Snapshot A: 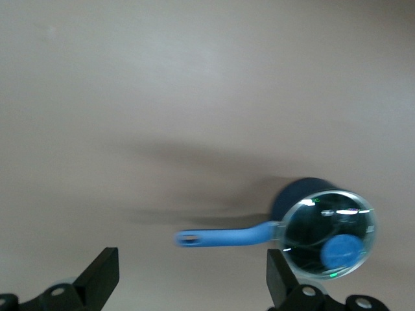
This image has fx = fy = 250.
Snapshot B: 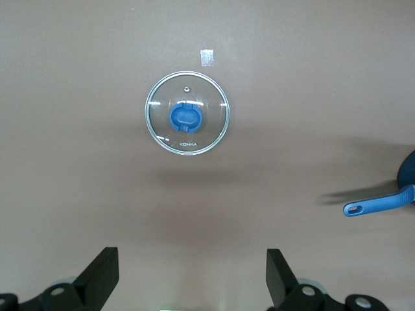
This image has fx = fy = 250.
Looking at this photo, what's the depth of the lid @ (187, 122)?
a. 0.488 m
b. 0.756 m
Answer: a. 0.488 m
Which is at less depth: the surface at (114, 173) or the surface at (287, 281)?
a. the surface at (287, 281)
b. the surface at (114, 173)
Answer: a. the surface at (287, 281)
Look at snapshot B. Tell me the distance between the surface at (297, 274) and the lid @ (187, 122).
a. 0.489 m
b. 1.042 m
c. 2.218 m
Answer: a. 0.489 m
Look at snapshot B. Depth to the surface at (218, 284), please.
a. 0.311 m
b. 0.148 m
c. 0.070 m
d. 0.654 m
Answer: d. 0.654 m
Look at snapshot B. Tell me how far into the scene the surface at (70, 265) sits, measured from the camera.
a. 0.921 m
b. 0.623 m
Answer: b. 0.623 m
